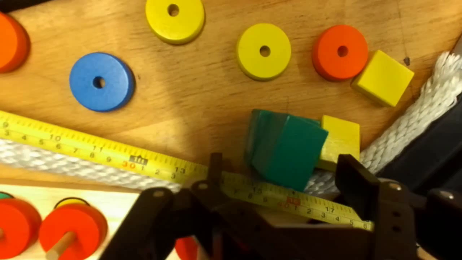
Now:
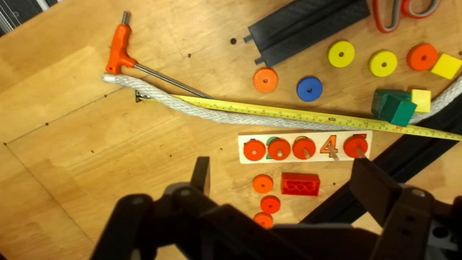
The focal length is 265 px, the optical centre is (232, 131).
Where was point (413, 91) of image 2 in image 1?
[326, 118]
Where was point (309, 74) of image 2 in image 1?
[107, 50]
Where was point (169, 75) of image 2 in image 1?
out of view
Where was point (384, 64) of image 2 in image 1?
[264, 50]
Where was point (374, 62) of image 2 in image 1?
[245, 41]
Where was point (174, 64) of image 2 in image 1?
out of view
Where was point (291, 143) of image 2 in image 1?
[43, 213]
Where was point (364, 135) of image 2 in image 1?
hidden
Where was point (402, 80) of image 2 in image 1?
[304, 98]
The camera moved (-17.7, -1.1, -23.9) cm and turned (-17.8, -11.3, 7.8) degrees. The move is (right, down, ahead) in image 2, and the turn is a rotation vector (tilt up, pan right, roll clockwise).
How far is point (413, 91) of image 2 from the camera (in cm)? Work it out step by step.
Match in image 1: (326, 118)
Lens distortion: small
With the camera's turn undone = (326, 118) rotated by (17.8, 11.3, -7.8) degrees = (392, 6)
Disparity in y = 6 - 91 = -85 px
Pixels from centre = 6 - 131 = -125 px
Depth = (focal length × move down - pixels from centre × move ahead) / disparity = (265 × (-1.1) - (-125) × (-23.9)) / (-85) = (-291.5 - 2987.5) / (-85) = -3279 / (-85) = 38.6 cm
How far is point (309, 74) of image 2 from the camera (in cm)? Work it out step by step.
Match in image 1: (107, 50)
Lens distortion: small
With the camera's turn undone = (107, 50) rotated by (17.8, 11.3, -7.8) degrees = (138, -25)
Disparity in x = 138 - 309 = -171 px
Pixels from centre = 138 - 232 = -94 px
Depth = (focal length × move right - pixels from centre × move ahead) / disparity = (265 × (-17.7) - (-94) × (-23.9)) / (-171) = (-4690.5 - 2246.6) / (-171) = -6937.1 / (-171) = 40.6 cm
